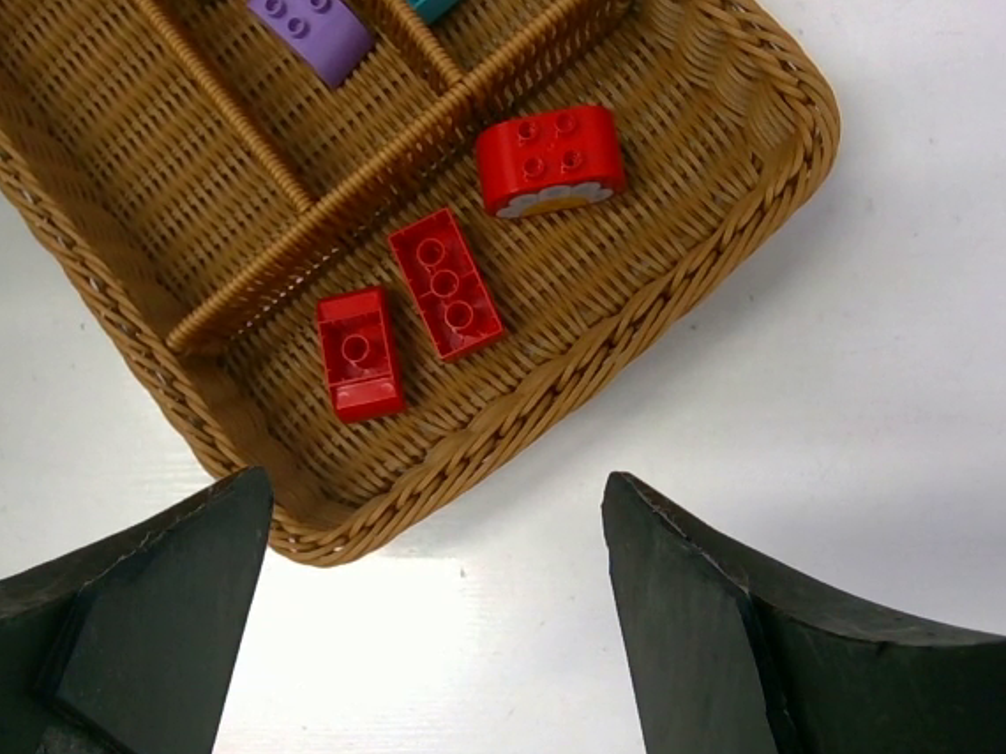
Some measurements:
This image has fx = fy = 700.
### On the image's horizontal axis, does the red lego at (556,159) fall left or right of the wicker tray at (210,193)?
[A] left [B] right
B

### With the wicker tray at (210,193) as the reference, is the purple brick at (300,13) down or up on screen?
[A] up [B] down
A

### Looking at the gripper camera image, is the red lego at (556,159) wider than 0.02 m?
[A] No [B] Yes
B

### Which way in the image, up or down, should the robot move the purple brick at (300,13) to put it at the red lego at (556,159)?
[A] up [B] down
B

### The purple brick at (300,13) is the destination. Which way should the red lego at (556,159) be pushed: left or right?
[A] left [B] right
A

